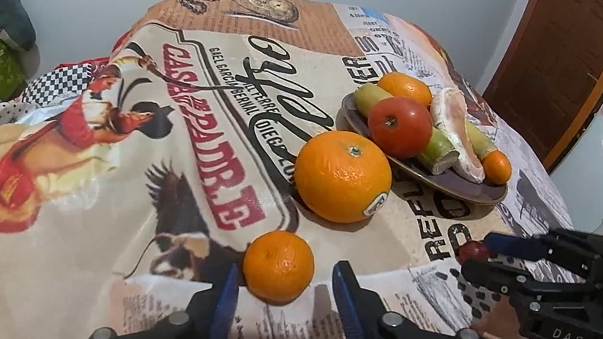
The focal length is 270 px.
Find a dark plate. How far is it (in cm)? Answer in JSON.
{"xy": [482, 195], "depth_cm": 19.1}
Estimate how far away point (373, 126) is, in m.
0.186
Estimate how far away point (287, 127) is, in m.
0.227
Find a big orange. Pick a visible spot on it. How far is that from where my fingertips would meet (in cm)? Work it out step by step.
Where the fingertips would meet: pixel (286, 269), depth ≈ 13.1 cm
Big orange: pixel (342, 174), depth ≈ 14.9 cm
Ahead = object depth - fingertip depth = 14.9 - 13.1 = 1.8 cm
Right of the fingertips ≈ 3.2 cm
Down from the fingertips ≈ -5.0 cm
Total distance = √(ahead² + right² + down²) = √(1.8² + 3.2² + (-5.0)²) = 6.2 cm
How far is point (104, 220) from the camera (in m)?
0.131
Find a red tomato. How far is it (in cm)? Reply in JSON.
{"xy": [400, 125], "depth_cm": 17.2}
